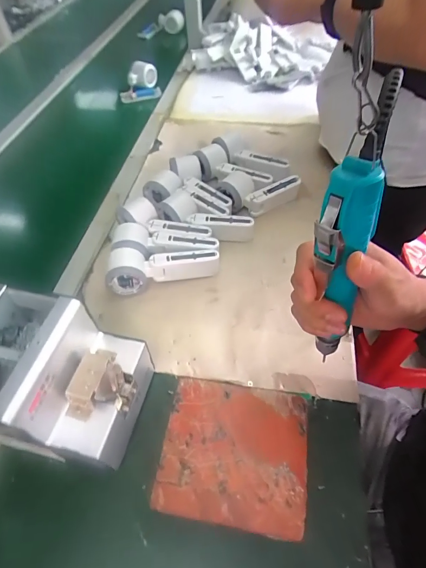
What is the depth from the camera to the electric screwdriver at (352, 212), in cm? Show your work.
Opposite edges: (393, 69), (317, 350)
Actual size across the line of sight: about 21.1 cm
Size in pixels = sqrt((393 - 317)^2 + (350 - 69)^2) = 291 px
Focal length: about 340 px
Distance = focal length * actual size / size in pixels = 340 * 21.1 / 291 = 24.7 cm
